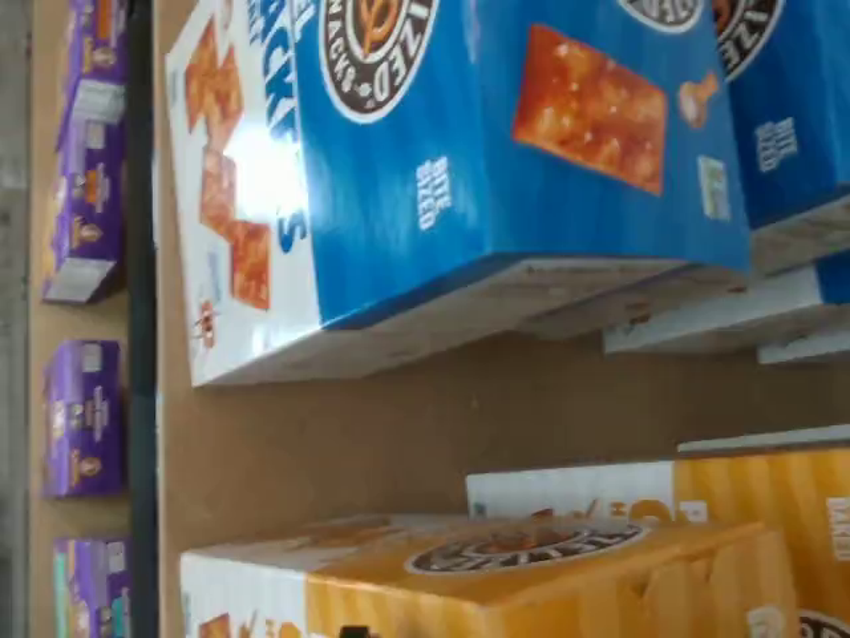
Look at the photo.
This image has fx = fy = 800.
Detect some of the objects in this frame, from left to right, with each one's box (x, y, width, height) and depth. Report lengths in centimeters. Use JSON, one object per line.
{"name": "purple snack box", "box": [42, 120, 83, 183], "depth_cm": 75.2}
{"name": "purple snack box", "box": [44, 340, 81, 157], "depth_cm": 71.3}
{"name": "purple snack box", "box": [53, 538, 77, 100], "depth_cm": 70.2}
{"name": "purple snack box", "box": [57, 0, 71, 149], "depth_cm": 78.9}
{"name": "blue snack box", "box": [166, 0, 583, 384], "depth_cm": 18.9}
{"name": "yellow snack box", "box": [181, 516, 619, 122], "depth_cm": 16.7}
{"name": "yellow snack box", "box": [468, 444, 382, 194], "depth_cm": 22.3}
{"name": "blue snack box", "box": [604, 251, 246, 103], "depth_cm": 33.7}
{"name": "blue snack box", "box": [715, 0, 135, 274], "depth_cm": 22.5}
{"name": "blue snack box", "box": [757, 318, 93, 46], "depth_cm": 47.9}

